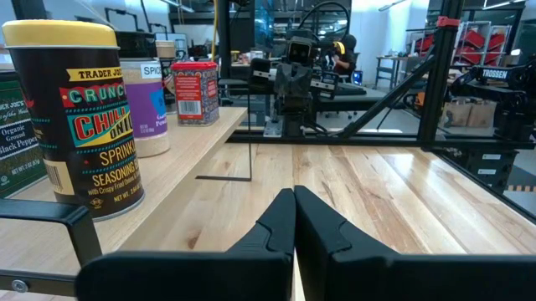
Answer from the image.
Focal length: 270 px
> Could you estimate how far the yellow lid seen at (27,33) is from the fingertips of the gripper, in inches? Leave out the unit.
5.8
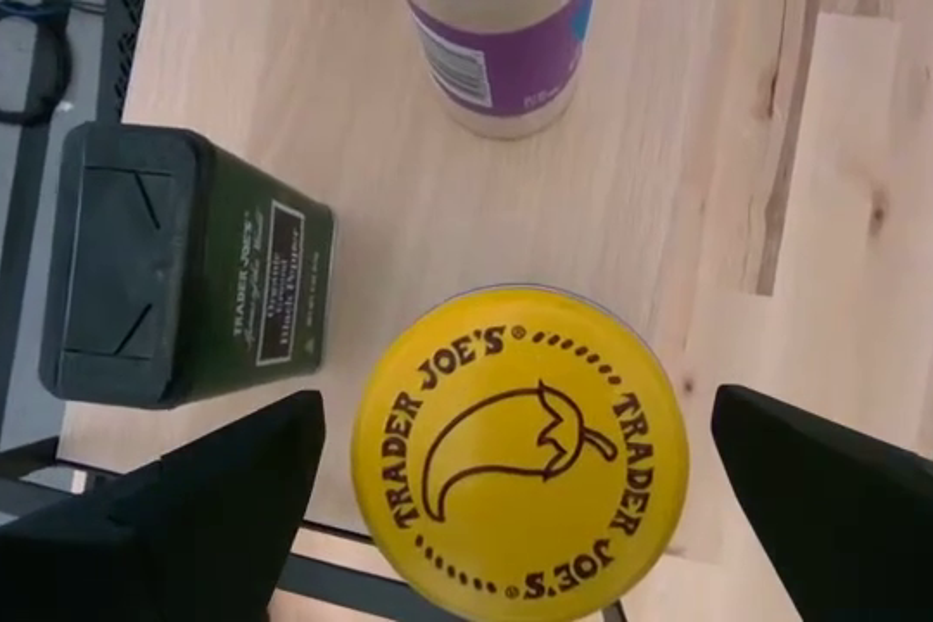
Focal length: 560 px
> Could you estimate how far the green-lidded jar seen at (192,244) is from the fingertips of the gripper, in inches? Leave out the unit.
3.0
